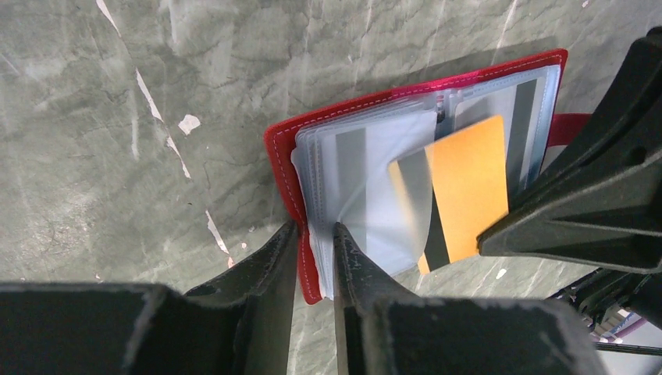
Question: What's the range from the camera to the surface at x=67, y=169?
A: 11.4 cm
B: 2.8 cm
C: 7.2 cm
D: 4.5 cm
Answer: A: 11.4 cm

Question: Please report the distance between the lens and the surface at x=397, y=140.
A: 14.1 cm
B: 5.2 cm
C: 23.4 cm
D: 8.5 cm
Answer: A: 14.1 cm

Question: If you measured from the camera, how much farther would the surface at x=589, y=110 be than the surface at x=550, y=188?
A: 2.7 cm
B: 4.7 cm
Answer: B: 4.7 cm

